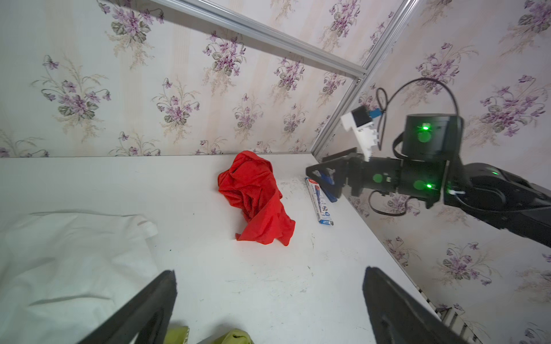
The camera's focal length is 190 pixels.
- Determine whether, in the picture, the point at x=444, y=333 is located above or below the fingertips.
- below
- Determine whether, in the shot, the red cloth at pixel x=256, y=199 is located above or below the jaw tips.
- above
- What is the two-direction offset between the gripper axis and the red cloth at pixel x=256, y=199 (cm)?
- left 3.7 cm, down 21.3 cm
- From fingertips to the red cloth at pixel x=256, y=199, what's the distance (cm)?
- 43.0 cm
